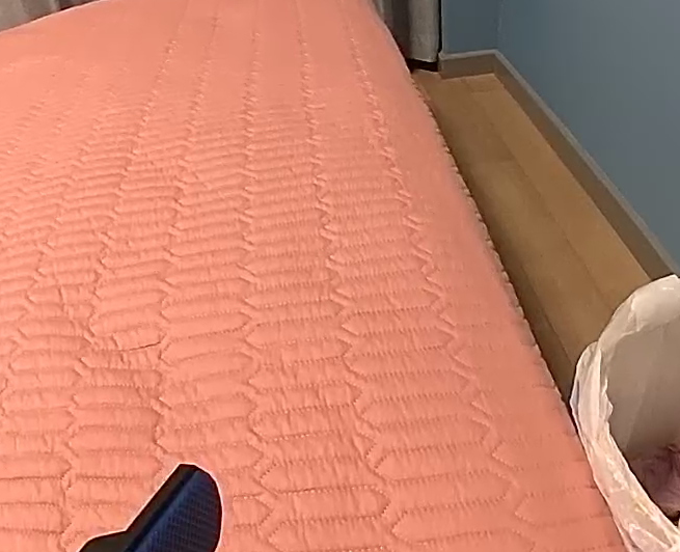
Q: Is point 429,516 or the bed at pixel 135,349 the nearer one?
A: Point 429,516, it seems.
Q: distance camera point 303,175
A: 58 cm, roughly.
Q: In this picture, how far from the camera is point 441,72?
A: Point 441,72 sits about 184 cm away.
